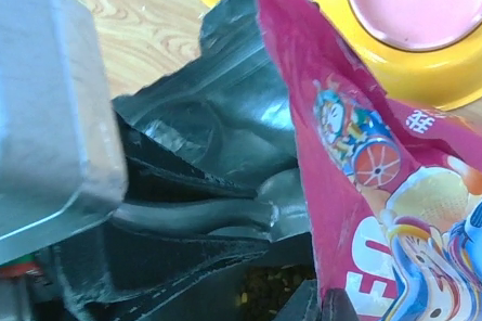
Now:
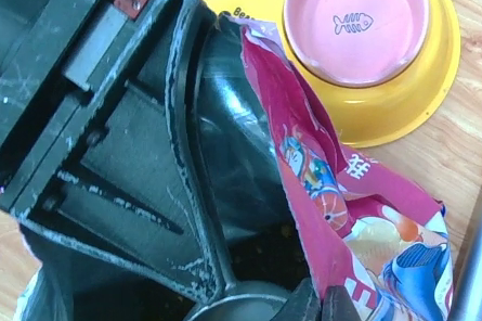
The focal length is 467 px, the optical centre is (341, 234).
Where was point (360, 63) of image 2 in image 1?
[433, 23]
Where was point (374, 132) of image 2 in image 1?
[453, 95]
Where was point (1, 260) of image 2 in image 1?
hidden
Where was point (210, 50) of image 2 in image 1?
moved
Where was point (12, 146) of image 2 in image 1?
moved
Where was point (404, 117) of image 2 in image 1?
out of view
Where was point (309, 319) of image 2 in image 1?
on the gripper
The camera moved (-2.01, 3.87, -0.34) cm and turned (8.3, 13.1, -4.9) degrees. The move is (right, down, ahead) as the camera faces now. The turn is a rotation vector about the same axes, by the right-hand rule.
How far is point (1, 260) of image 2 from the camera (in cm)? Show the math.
Match in image 1: hidden, so can't triangulate
Depth by eye ≈ 43.2 cm
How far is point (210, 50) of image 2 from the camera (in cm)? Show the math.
Match in image 1: it moved, so can't triangulate
Depth by eye ≈ 16.7 cm
